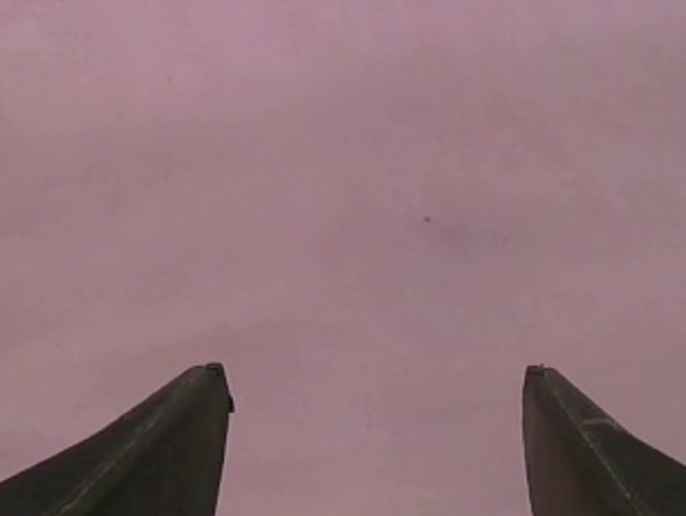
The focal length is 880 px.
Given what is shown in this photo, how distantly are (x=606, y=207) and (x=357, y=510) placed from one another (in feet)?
0.38

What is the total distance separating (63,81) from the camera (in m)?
0.22

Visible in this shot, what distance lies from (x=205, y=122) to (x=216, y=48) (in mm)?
19

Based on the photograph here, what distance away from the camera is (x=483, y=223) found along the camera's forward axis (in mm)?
249

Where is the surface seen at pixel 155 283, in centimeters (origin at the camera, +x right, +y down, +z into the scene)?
(-4.9, 0.7, 23.5)

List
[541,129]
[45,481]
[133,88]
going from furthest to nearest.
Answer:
1. [541,129]
2. [133,88]
3. [45,481]

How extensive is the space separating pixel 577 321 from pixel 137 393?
128 mm

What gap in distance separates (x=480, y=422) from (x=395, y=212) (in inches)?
2.71

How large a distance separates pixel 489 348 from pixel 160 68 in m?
0.12

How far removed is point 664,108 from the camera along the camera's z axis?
0.829 ft

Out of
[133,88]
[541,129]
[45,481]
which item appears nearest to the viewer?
[45,481]

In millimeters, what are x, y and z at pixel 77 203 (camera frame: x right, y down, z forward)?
(-67, -14, 229)

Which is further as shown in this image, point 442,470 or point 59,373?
point 442,470

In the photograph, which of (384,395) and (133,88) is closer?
(133,88)

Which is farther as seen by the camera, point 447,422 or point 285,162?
point 447,422

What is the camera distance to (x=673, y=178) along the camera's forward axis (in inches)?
10.12

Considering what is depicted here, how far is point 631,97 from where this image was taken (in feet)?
0.82

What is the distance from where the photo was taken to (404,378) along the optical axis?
9.93 inches

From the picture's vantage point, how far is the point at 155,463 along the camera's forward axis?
109 millimetres

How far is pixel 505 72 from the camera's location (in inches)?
9.55

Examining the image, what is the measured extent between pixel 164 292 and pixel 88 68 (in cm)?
6.0

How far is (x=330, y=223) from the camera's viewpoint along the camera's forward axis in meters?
0.24

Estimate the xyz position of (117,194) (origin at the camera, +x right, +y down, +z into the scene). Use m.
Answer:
(-0.057, -0.016, 0.230)
